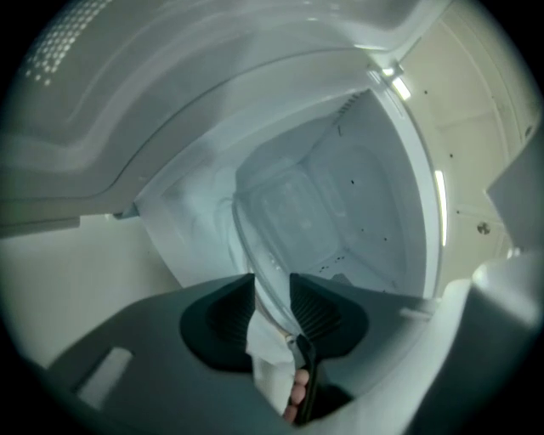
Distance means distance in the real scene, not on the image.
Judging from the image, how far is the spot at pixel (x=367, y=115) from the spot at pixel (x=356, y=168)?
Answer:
8.6 centimeters.
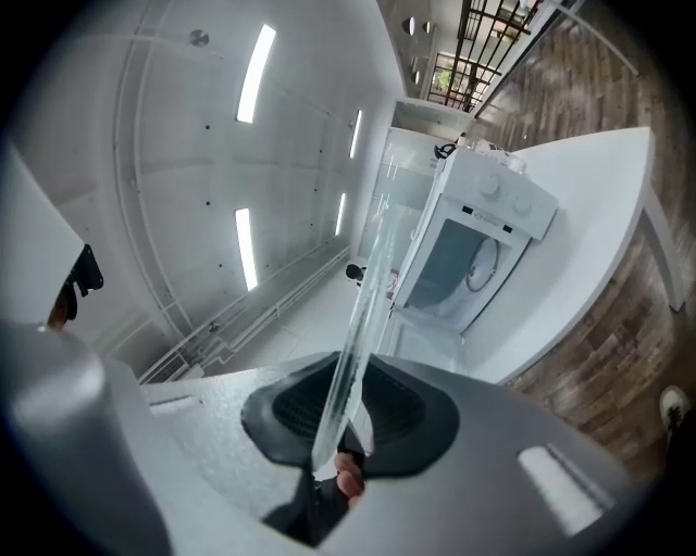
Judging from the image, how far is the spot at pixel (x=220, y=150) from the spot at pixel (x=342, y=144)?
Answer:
297.6 centimeters.
